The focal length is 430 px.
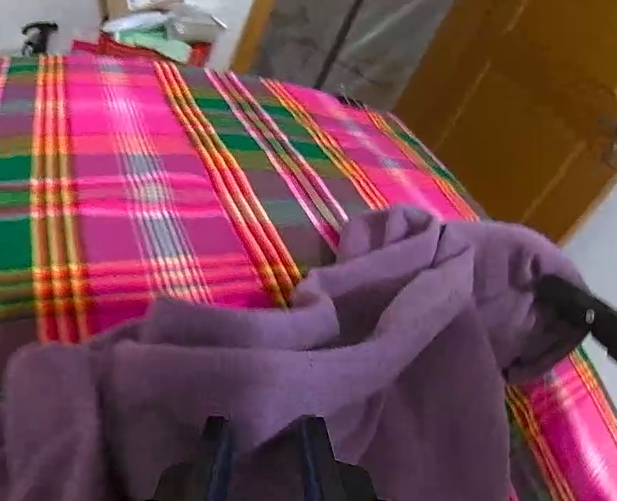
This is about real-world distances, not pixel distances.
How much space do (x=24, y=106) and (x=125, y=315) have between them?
0.244 metres

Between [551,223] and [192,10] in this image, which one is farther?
[551,223]

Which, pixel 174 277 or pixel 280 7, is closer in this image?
pixel 174 277

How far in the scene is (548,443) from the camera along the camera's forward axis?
0.843ft

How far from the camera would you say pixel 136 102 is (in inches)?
14.39

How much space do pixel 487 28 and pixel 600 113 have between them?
60.9 centimetres

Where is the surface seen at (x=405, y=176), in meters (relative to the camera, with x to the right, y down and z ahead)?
(0.108, -0.084, 0.469)

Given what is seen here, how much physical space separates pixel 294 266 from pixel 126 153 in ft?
0.502

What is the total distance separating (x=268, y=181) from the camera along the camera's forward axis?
1.127 feet

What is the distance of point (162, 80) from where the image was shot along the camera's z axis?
421mm

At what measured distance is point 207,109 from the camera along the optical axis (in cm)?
40.2

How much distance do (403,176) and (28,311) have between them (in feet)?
1.288

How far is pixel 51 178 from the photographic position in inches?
9.72

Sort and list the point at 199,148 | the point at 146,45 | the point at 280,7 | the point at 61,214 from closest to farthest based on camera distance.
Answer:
the point at 61,214, the point at 199,148, the point at 146,45, the point at 280,7

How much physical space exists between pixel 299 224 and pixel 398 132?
0.337 m

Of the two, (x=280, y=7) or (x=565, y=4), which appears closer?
(x=565, y=4)

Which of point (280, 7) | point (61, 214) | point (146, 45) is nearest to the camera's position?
point (61, 214)

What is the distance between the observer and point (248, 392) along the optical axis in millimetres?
120

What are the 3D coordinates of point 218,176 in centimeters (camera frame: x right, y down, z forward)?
(-6.7, -5.7, 31.9)

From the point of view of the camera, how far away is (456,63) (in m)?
1.511

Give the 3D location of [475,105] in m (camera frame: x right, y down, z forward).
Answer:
(0.603, -0.539, 1.412)

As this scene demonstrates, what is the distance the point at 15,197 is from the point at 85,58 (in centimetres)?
27.1

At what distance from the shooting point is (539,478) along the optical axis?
228mm
